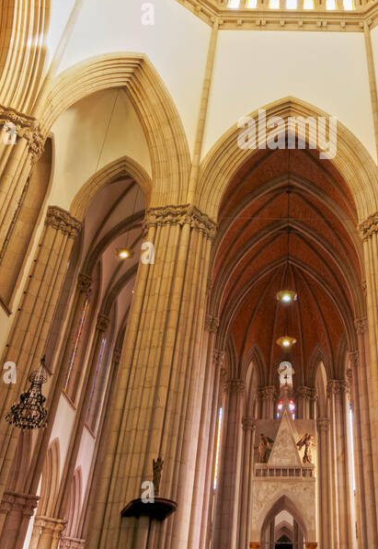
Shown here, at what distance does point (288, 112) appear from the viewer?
53.7 feet

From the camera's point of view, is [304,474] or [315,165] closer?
[315,165]

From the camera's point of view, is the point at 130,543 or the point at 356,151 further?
the point at 356,151

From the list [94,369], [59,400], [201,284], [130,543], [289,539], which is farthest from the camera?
[289,539]

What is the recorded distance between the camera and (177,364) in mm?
12850

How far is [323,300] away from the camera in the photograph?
1111 inches

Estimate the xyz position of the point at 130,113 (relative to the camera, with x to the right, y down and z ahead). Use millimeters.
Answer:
(-1423, -3939, 16969)

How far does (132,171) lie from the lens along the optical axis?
1703 cm

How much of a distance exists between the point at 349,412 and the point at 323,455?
6.13 feet

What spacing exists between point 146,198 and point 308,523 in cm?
1318

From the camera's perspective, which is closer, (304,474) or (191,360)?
(191,360)

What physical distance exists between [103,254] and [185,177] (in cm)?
619

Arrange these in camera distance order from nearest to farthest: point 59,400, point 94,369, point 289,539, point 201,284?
point 201,284
point 59,400
point 94,369
point 289,539

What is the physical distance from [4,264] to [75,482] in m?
9.85

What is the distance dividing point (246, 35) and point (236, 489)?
52.1ft

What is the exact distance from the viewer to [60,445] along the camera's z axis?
20000 millimetres

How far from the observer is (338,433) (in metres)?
25.7

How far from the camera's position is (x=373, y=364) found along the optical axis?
13511 mm

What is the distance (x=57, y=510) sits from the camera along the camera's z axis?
2064 centimetres

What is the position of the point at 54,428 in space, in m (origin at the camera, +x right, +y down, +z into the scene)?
(-3.30, 3.78, 19.05)

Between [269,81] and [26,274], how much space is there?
23.4ft

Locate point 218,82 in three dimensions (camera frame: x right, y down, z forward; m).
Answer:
(0.70, -4.65, 16.49)

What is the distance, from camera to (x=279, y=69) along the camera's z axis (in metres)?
16.5
